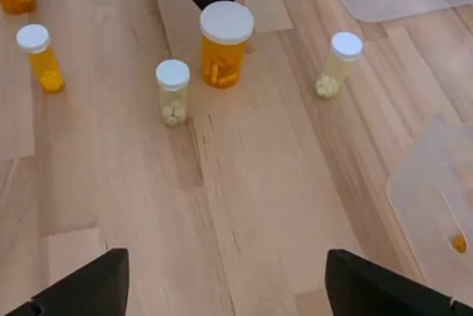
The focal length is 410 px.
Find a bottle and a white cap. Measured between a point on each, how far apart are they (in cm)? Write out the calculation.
Bottle: pixel (34, 34), depth ~ 33.9 cm
White cap: pixel (226, 19), depth ~ 35.0 cm
Offset in the image plane ~ 16.0 cm
Depth offset = 35.0 - 33.9 = 1.1 cm
Distance = sqrt(offset in the image plane**2 + depth offset**2) = sqrt(16.0**2 + 1.1**2) = 16.0 cm
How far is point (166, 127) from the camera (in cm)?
37.7
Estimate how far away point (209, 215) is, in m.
0.341
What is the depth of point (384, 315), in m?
0.080
